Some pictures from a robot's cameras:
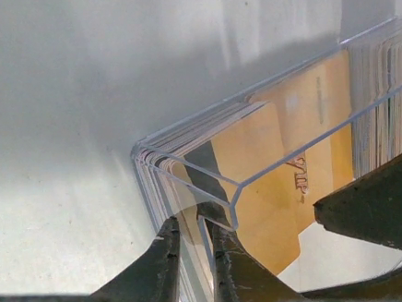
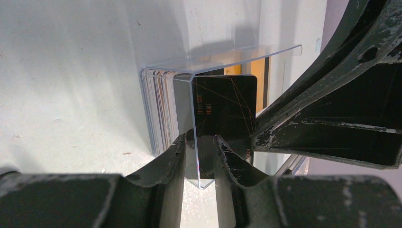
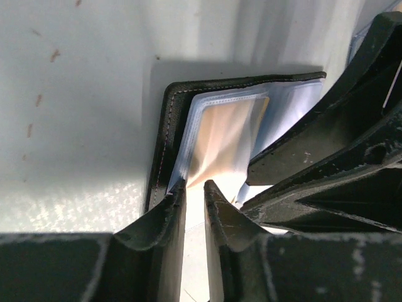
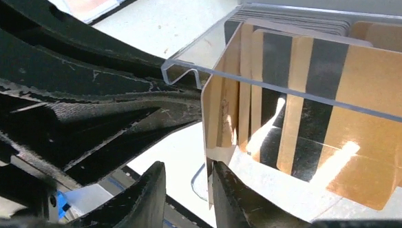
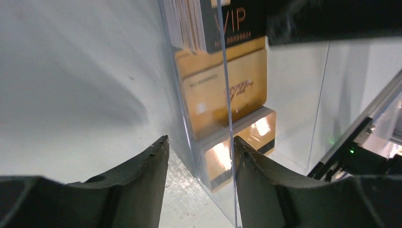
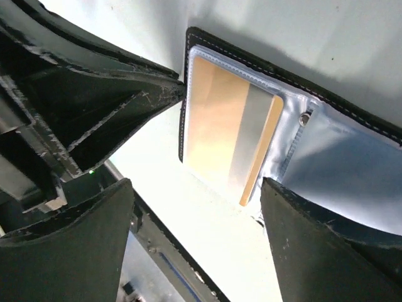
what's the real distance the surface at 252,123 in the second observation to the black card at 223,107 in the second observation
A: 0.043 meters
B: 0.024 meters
B
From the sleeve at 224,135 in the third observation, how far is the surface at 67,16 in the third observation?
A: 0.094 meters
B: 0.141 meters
A
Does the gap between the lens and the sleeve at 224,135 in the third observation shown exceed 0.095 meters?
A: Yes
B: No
A
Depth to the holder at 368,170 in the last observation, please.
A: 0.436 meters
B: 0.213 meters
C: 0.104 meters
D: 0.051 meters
C
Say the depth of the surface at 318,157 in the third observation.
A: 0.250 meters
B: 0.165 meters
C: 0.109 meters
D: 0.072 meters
B
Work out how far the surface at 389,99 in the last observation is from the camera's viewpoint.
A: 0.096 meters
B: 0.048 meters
A
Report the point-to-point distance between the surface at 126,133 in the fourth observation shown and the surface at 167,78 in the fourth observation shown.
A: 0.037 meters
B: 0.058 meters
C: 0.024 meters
A
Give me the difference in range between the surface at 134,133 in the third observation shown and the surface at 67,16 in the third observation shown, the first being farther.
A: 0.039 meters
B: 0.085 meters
A
